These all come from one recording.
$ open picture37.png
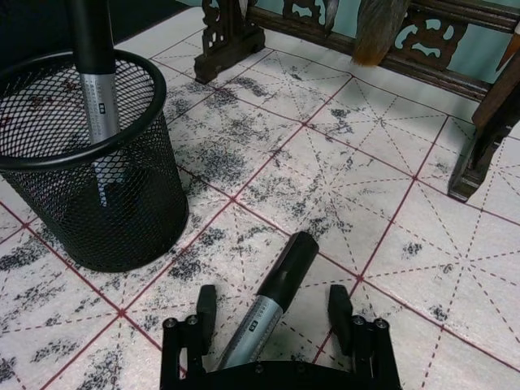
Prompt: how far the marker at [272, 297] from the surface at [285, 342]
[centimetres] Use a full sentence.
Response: As the crow flies, the marker at [272, 297] to the surface at [285, 342] is 2.6 cm.

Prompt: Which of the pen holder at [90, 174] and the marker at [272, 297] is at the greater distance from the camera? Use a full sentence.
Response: Of the pair the pen holder at [90, 174] and the marker at [272, 297], the one farther out is the marker.

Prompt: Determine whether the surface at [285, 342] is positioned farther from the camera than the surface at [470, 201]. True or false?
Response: false

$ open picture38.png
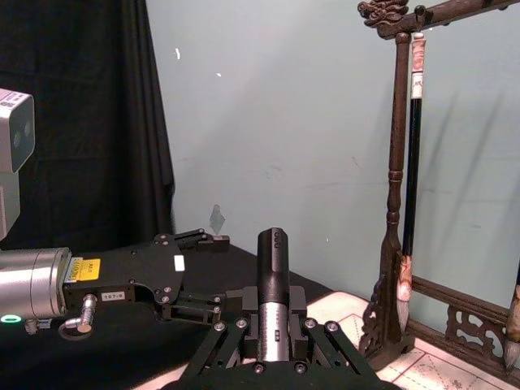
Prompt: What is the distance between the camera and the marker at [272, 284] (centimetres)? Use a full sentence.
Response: The camera's distance to the marker at [272, 284] comes out to 16.0 cm.

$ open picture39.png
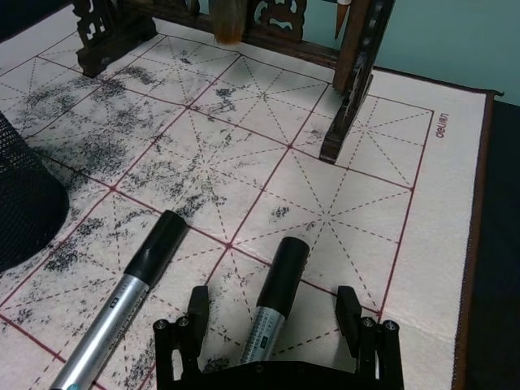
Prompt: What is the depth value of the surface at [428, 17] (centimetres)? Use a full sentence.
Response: The camera's distance to the surface at [428, 17] comes out to 28.8 cm.

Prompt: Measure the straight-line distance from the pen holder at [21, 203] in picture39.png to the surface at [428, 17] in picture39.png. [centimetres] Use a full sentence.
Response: In the real scene, the pen holder at [21, 203] in picture39.png and the surface at [428, 17] in picture39.png are separated by 35.2 cm, point to point.

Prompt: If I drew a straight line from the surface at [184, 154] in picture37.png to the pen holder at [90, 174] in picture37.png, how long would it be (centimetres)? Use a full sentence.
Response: Between the surface at [184, 154] in picture37.png and the pen holder at [90, 174] in picture37.png, the distance is 12.6 cm.

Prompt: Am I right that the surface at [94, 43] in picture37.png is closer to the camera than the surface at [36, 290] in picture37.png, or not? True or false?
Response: true

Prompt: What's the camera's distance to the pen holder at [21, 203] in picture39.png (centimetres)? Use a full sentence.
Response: The camera's distance to the pen holder at [21, 203] in picture39.png comes out to 18.6 cm.

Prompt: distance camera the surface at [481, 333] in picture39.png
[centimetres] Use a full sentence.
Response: The z-distance from the camera to the surface at [481, 333] in picture39.png is 17.5 cm.

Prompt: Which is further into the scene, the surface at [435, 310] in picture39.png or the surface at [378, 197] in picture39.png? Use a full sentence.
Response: For the surface at [435, 310] in picture39.png versus the surface at [378, 197] in picture39.png, the deeper object is the surface at [378, 197] in picture39.png.

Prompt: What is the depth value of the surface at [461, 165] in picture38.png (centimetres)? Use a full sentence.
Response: The image puts the surface at [461, 165] in picture38.png at a depth of 34.8 cm.

